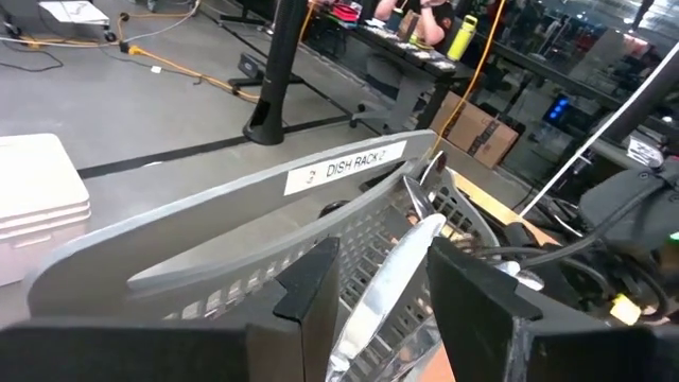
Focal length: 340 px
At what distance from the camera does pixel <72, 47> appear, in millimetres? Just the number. 2204
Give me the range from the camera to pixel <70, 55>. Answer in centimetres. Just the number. 211.4
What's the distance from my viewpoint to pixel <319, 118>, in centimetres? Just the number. 257.6
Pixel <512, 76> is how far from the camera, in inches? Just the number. 120.2
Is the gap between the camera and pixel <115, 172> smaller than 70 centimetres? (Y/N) N
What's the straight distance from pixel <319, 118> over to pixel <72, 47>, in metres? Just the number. 1.669
